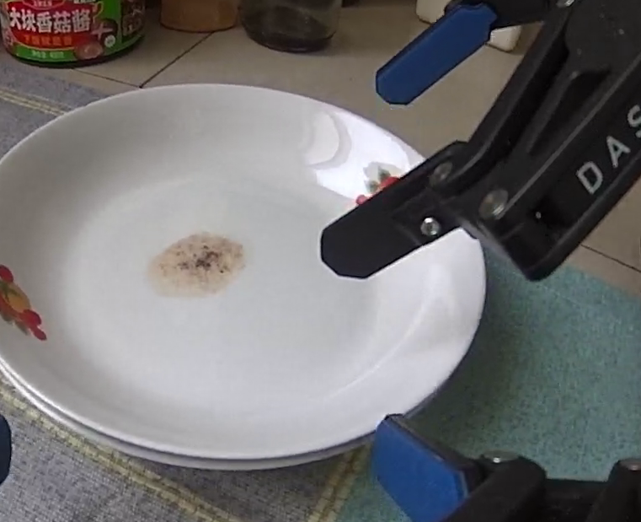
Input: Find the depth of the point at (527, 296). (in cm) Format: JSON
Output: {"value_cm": 26.2}
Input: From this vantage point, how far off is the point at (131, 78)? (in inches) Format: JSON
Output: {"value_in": 13.5}
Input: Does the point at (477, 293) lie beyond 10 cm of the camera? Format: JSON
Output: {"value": true}
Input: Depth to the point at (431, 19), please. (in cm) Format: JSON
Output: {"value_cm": 47.1}
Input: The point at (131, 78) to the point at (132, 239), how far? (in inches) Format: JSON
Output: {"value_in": 6.3}
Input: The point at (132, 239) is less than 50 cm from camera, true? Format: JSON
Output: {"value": true}
